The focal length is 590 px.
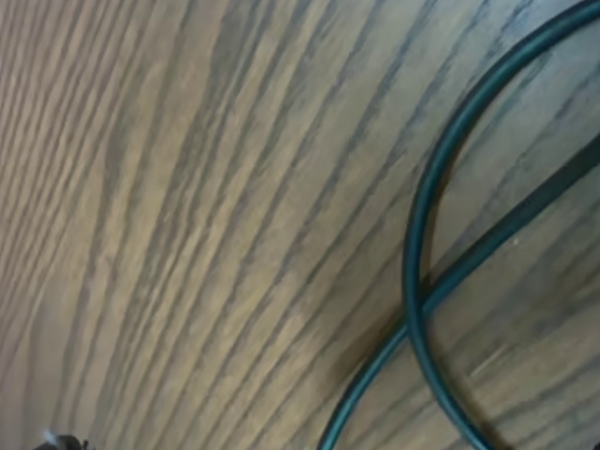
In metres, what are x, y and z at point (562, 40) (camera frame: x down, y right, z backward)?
(-0.034, 0.049, -0.107)

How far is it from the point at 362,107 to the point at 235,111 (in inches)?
1.43

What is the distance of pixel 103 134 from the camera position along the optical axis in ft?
0.600

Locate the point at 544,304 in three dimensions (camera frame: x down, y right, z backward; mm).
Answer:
(17, 53, -122)

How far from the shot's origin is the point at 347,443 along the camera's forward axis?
163 millimetres

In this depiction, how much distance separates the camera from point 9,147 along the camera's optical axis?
8.28 inches

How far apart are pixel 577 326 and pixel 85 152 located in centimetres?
15.0

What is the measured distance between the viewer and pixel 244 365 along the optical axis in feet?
0.581

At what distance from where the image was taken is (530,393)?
12.9 cm

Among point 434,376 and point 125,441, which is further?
point 125,441

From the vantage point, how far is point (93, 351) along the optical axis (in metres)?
0.218

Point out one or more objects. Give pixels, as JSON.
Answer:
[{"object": "cable", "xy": [416, 311]}]

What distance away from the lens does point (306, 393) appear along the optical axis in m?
0.167

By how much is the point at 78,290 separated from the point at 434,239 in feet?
0.448

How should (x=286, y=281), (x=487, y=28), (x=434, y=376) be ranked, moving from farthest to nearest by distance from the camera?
(x=286, y=281) → (x=434, y=376) → (x=487, y=28)

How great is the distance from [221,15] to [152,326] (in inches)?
3.99

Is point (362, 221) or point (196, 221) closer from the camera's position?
point (362, 221)

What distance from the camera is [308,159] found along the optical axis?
145mm
